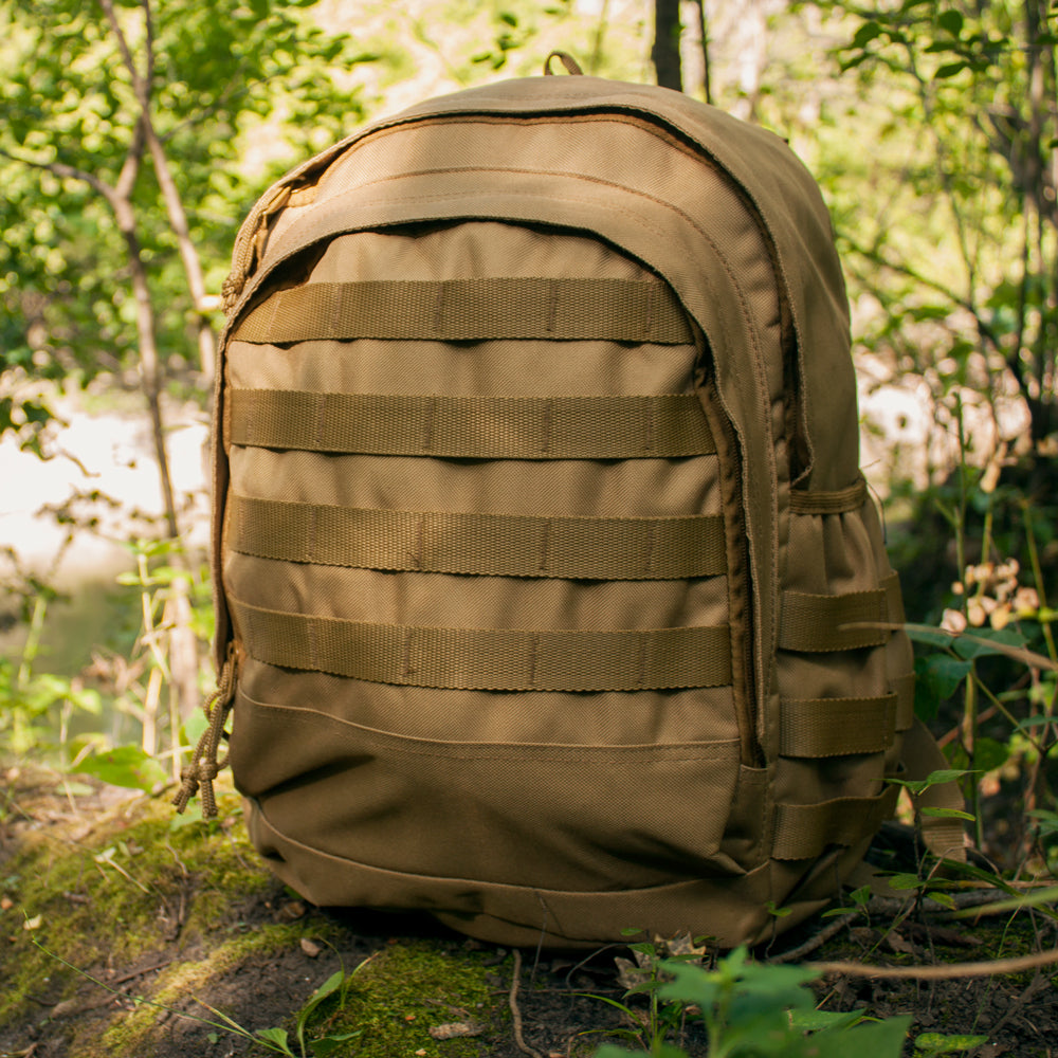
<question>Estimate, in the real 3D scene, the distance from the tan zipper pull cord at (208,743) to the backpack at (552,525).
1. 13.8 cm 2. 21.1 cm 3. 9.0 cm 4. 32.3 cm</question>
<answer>2. 21.1 cm</answer>
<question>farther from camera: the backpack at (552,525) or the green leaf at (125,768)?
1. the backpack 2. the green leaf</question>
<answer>2. the green leaf</answer>
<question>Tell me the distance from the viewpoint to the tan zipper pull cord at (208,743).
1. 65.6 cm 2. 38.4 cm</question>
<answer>1. 65.6 cm</answer>
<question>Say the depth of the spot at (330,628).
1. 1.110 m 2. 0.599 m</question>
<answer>2. 0.599 m</answer>
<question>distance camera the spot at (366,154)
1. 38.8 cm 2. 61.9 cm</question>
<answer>2. 61.9 cm</answer>
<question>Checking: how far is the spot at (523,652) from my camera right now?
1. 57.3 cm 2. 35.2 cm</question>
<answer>1. 57.3 cm</answer>
